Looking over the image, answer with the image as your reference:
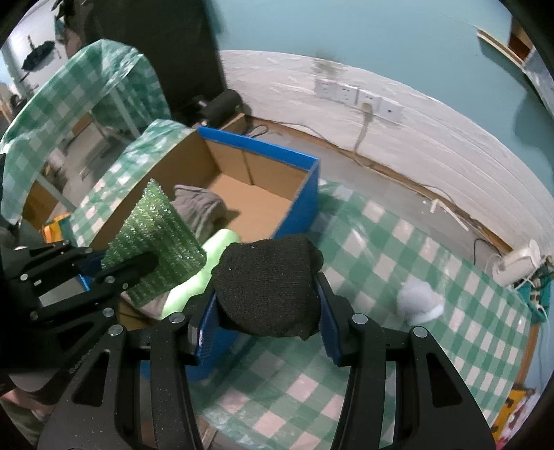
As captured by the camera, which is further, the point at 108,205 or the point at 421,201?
the point at 421,201

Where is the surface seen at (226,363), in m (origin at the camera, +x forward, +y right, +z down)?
(0.227, -0.053, 0.178)

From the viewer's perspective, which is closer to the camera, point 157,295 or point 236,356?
point 157,295

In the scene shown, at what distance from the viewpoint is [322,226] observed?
305 millimetres

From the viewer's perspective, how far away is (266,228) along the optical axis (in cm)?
33.0

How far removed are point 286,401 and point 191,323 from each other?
234 mm

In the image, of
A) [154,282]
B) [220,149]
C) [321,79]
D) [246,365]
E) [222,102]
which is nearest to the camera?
[154,282]

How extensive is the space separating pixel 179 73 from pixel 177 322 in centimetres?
96.6

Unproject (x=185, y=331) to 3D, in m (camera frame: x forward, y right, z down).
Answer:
(0.071, -0.032, 0.042)

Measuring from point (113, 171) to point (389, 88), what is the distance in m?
0.870

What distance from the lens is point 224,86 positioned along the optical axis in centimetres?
91.4

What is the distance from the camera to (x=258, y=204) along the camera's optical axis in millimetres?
354

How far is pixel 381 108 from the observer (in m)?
0.589

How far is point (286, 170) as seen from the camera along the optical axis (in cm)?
28.6

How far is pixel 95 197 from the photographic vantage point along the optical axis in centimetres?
42.0

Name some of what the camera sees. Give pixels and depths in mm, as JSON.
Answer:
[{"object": "checked worktop", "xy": [398, 263], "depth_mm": 275}]

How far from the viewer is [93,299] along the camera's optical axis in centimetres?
8.6

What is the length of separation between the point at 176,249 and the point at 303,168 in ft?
0.596
